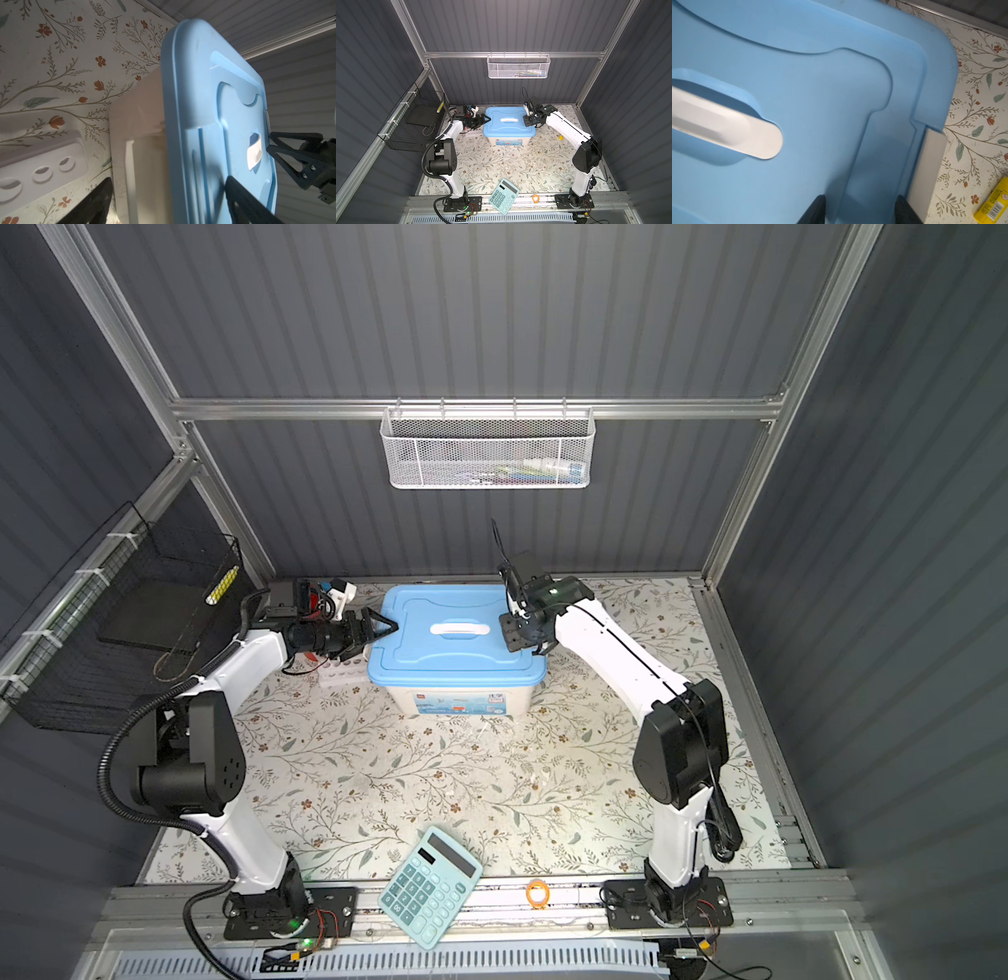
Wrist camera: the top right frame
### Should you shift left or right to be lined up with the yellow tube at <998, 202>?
right

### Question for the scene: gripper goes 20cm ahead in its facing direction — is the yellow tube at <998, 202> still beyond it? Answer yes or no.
no

